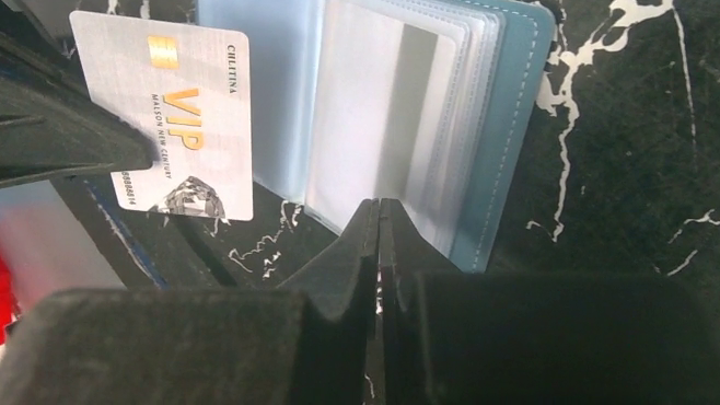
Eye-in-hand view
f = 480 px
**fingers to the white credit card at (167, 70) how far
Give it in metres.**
Roughly 0.083 m.

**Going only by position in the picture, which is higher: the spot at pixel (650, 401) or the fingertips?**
The fingertips.

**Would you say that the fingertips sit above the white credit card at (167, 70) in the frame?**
No.

